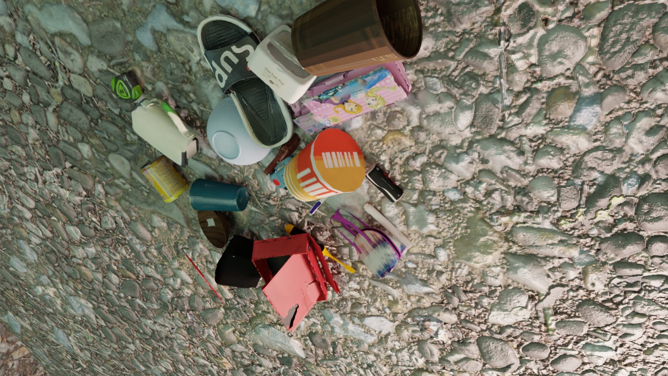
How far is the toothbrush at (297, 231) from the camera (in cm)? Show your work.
Edges: (284, 226), (354, 270)
Real size across the view ≈ 19.4 cm
Size in pixels = √((354 - 284)² + (270 - 226)²) = 83 px
Focal length ≈ 480 px
Depth = focal length · real size / size in pixels = 480 · 19.4 / 83 = 112.2 cm
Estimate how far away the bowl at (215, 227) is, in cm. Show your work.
Edges: (203, 210), (222, 248)
Real size across the view ≈ 10.6 cm
Size in pixels = √((222 - 203)² + (248 - 210)²) = 42 px
Depth = focal length · real size / size in pixels = 480 · 10.6 / 42 = 121.1 cm
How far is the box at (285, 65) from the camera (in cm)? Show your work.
Edges: (261, 41), (310, 86)
Real size across the view ≈ 11.2 cm
Size in pixels = √((310 - 261)² + (86 - 41)²) = 67 px
Depth = focal length · real size / size in pixels = 480 · 11.2 / 67 = 80.2 cm
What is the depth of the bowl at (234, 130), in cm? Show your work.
Edges: (216, 104), (260, 161)
Real size across the view ≈ 14.8 cm
Size in pixels = √((260 - 216)² + (161 - 104)²) = 72 px
Depth = focal length · real size / size in pixels = 480 · 14.8 / 72 = 98.7 cm
